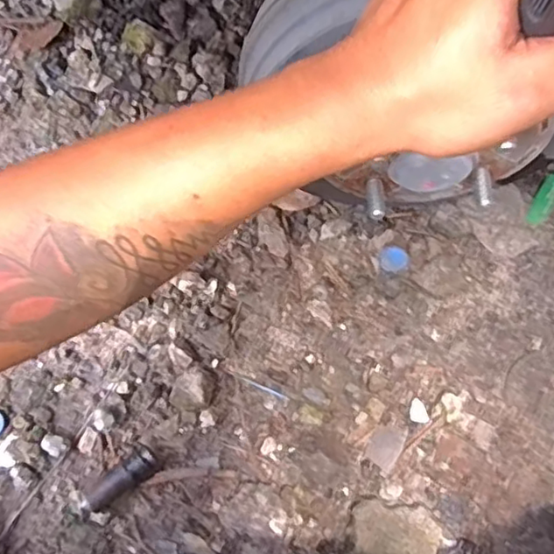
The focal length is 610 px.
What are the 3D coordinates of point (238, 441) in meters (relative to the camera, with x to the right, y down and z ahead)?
(-0.041, 0.174, 0.649)

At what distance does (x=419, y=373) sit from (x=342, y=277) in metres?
0.135

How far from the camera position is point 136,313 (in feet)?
2.294

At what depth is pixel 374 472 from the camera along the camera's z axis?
63.0 cm

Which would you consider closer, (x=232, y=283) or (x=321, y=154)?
(x=321, y=154)

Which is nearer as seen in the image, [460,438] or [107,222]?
[107,222]

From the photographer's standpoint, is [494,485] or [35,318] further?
[494,485]

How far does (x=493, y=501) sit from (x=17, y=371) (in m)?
0.525

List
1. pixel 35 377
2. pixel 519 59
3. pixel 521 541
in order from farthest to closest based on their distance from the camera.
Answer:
pixel 35 377 → pixel 521 541 → pixel 519 59

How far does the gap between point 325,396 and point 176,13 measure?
0.509 m

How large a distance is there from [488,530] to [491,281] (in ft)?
0.860

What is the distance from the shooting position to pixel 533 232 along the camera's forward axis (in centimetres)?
70.2

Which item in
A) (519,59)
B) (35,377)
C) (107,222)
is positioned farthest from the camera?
(35,377)

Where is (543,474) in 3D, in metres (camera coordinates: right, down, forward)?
(0.274, 0.204, 0.632)

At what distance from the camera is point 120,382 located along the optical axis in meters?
0.666

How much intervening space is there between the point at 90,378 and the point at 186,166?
0.485 metres

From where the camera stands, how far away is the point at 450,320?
677mm

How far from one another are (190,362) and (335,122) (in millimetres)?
460

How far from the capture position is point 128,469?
2.034 feet

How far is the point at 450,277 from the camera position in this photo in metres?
0.677

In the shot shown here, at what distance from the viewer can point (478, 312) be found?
680 mm

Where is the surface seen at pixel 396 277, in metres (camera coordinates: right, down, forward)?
(0.133, 0.001, 0.689)

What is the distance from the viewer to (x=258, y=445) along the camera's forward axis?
0.647 meters
